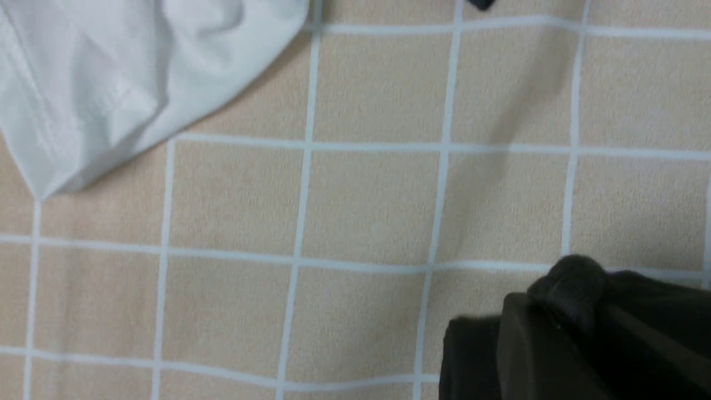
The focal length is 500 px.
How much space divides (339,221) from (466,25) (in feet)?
0.26

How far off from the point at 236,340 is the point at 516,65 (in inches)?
5.29

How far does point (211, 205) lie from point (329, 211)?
41 mm

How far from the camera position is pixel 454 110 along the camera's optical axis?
0.17 m

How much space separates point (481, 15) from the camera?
0.17 metres

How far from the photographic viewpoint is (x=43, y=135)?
0.540 feet

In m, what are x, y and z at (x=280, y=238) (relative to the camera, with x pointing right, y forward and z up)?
(-0.027, 0.175, -0.011)

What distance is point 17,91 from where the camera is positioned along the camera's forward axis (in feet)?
0.54

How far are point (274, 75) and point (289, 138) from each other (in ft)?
0.07

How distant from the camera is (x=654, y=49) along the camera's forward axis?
0.552 feet

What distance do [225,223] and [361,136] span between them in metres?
0.06

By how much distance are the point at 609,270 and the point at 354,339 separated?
0.296 feet

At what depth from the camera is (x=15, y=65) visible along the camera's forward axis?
164 mm

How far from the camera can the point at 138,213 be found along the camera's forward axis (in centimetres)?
17.6

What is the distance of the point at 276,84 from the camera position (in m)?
0.17

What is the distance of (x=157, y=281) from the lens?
0.581ft

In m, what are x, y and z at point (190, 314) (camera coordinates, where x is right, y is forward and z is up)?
(-0.059, 0.177, -0.038)

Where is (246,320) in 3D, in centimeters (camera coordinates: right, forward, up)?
(-3.9, 17.6, -4.0)
